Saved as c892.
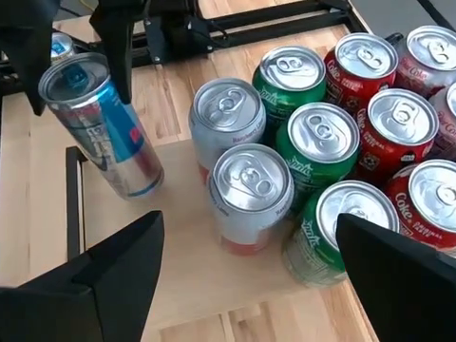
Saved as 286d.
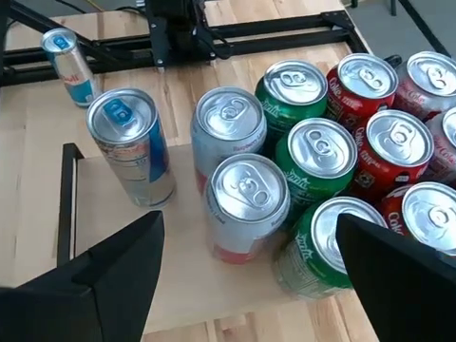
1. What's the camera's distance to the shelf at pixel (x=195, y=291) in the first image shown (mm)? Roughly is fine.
296
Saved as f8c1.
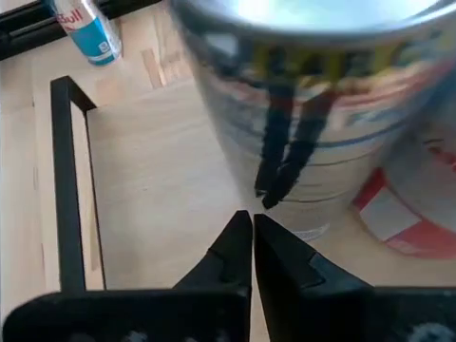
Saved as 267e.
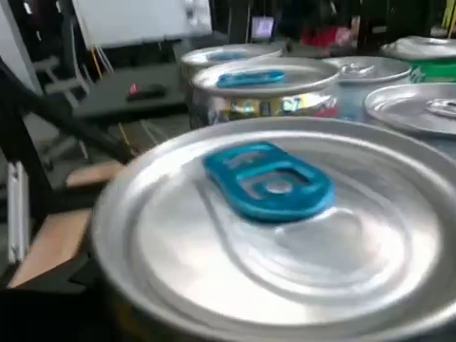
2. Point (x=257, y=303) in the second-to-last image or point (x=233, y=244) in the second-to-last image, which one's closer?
point (x=233, y=244) in the second-to-last image
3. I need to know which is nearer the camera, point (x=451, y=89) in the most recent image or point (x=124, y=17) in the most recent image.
point (x=451, y=89) in the most recent image
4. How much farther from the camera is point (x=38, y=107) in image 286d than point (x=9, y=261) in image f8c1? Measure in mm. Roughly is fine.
232
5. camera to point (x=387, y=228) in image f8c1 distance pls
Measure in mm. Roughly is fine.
132
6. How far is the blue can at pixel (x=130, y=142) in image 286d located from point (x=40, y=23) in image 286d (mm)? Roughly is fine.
417
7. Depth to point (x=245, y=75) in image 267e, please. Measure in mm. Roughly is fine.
108
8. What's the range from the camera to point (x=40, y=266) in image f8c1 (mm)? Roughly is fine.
326
